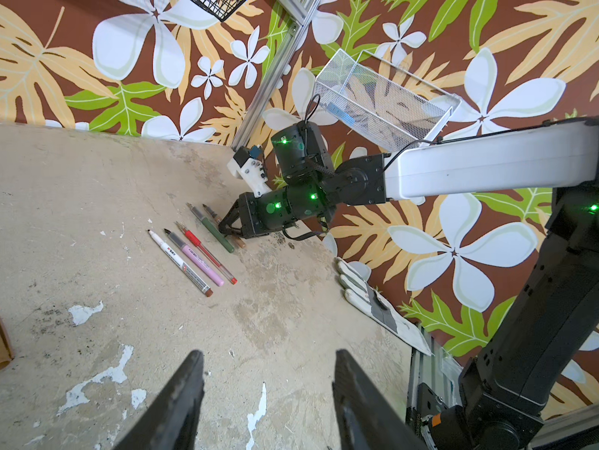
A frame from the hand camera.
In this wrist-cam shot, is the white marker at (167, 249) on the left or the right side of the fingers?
Left.
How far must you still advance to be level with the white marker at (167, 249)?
0.246 m.
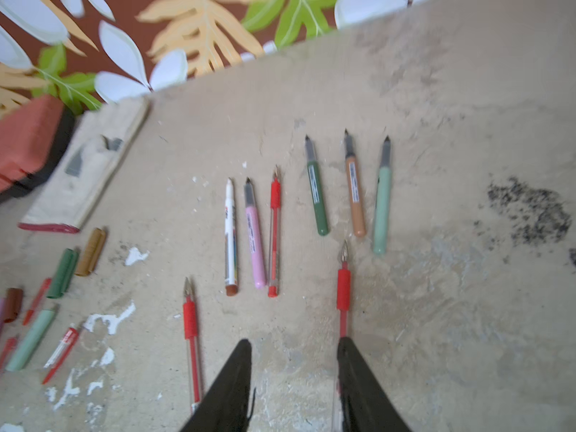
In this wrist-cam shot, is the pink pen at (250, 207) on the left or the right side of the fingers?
Left.
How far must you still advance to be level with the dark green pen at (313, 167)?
0.187 m.
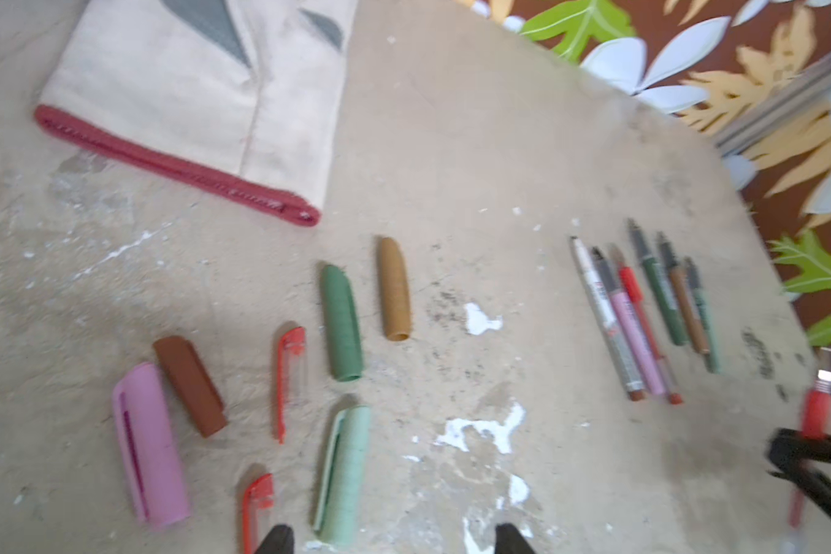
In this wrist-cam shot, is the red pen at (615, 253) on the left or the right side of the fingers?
Right.
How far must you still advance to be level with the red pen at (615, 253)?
0.297 m.
